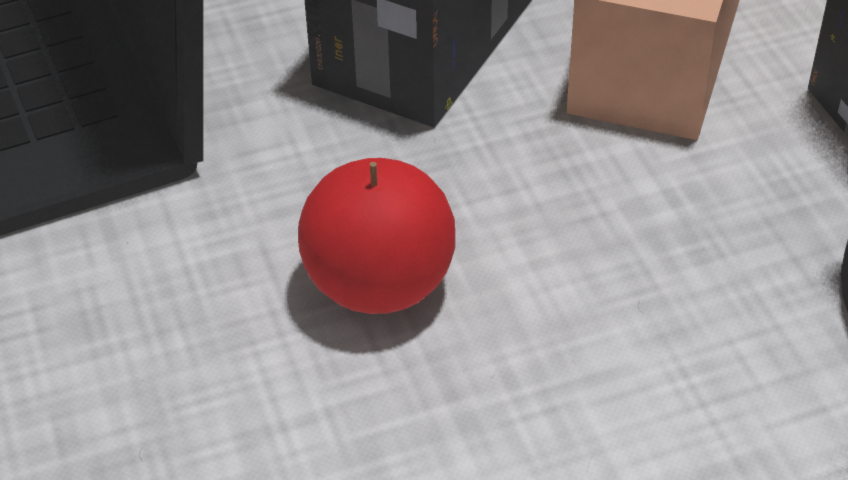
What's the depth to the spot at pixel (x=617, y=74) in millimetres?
The depth is 657 mm.

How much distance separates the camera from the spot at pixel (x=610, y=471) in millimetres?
Roughly 556 mm.

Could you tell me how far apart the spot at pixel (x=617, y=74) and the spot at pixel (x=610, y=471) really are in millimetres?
It's about 182 mm.

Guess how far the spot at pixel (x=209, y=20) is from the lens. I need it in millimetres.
728 mm, roughly.

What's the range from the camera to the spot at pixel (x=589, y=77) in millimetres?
It's 663 mm away.

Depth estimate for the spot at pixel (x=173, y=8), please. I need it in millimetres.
I'd estimate 607 mm.

